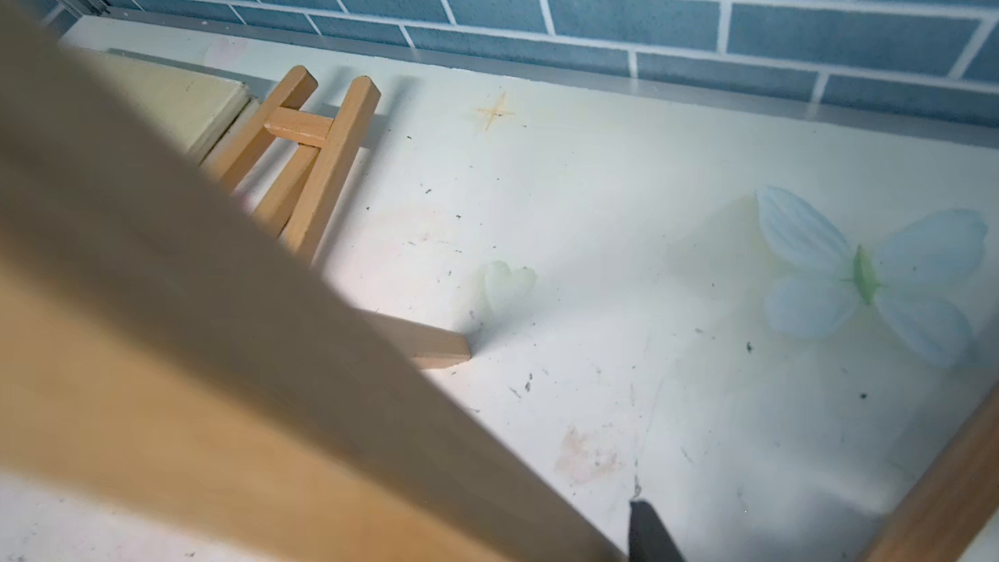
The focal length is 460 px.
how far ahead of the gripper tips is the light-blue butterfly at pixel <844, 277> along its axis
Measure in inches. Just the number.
5.8
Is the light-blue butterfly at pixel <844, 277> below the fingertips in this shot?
no
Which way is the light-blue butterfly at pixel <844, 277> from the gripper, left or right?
right
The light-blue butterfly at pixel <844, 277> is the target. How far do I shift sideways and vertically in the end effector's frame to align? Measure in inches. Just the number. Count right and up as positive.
(6.1, -1.0)
